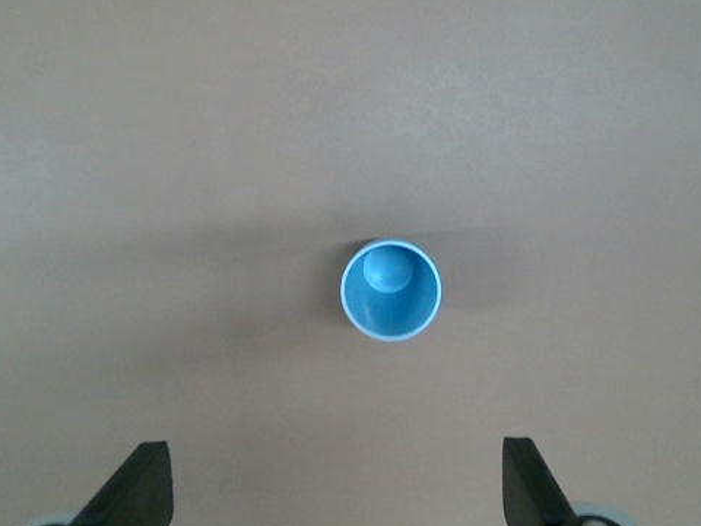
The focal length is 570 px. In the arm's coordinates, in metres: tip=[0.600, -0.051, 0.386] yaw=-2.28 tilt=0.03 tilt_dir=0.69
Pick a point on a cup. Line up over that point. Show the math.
Cup: pixel (392, 285)
Spot straight below the gripper: (371, 260)
Gap right in the image: about 0.019 m
Gap up in the image: about -0.024 m
Image right, in the arm's axes = (cos(yaw), sin(yaw)) = (cos(-2.28), sin(-2.28)) = (-0.651, -0.759)
Image up, in the arm's axes = (-sin(yaw), cos(yaw)) = (0.759, -0.651)
Move = gap right * image right + gap up * image up = 0.019 * (-0.651, -0.759) + (-0.024) * (0.759, -0.651) = (-0.031, 0.001) m
Target = tip + move = (0.600, -0.051) + (-0.031, 0.001) = (0.569, -0.050) m
Length of the move = sqrt((-0.031)^2 + 0.001^2) = 0.031 m
Lined up before the move (within 0.02 m)? 0.031 >= 0.02, so no
